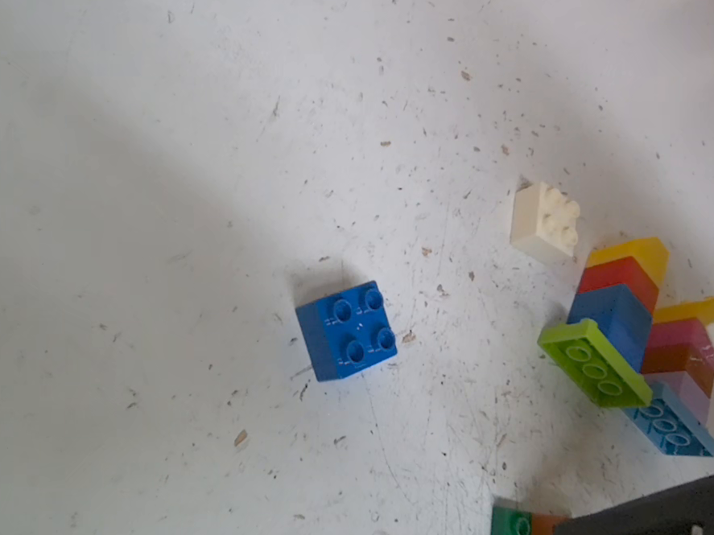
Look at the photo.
Distance between the white brick at pixel (x=546, y=220) and the spot at pixel (x=673, y=438) please
~16.3 cm
Which has the larger depth value, the lime long brick at pixel (x=591, y=364) or the blue square brick at pixel (x=344, y=331)?
the lime long brick
how far between the blue square brick at pixel (x=344, y=331) and the lime long brick at pixel (x=591, y=364)
~16.1 cm
Is the distance from the camera to the spot at pixel (x=106, y=428) smaller than the distance from the camera to the spot at pixel (x=445, y=39)? Return a boolean.
true
How far from the camera would you say the spot at pixel (x=15, y=347) is?
~16.9 cm
Estimate how far from the lens the spot at pixel (x=673, y=438) is.
~33.6 cm
From the camera, how far is the white brick at pixel (x=546, y=220)?
~29.8 cm
